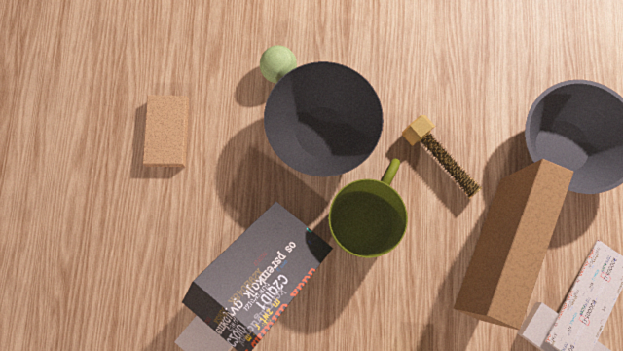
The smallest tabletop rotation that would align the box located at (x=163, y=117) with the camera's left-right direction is 90°.
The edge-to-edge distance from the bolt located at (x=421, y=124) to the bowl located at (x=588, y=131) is 5.8 centimetres.
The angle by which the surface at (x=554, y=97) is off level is 62°.
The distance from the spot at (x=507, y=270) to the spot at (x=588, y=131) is 23.6 centimetres.
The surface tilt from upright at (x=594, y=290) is 81°.
